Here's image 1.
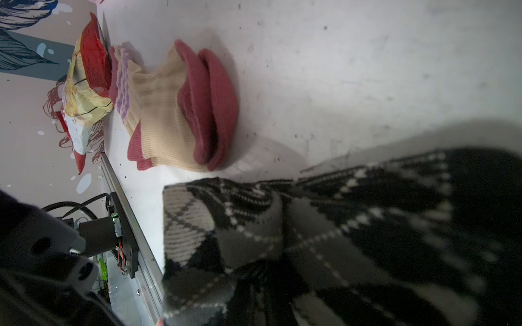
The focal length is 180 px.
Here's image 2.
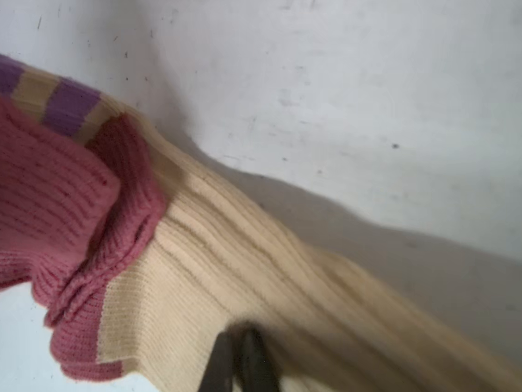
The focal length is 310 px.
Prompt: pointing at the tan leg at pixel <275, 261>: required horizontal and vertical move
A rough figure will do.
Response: Right by 12 mm; up by 26 mm.

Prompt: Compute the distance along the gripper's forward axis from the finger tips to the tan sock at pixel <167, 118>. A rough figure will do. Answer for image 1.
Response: Approx. 99 mm.

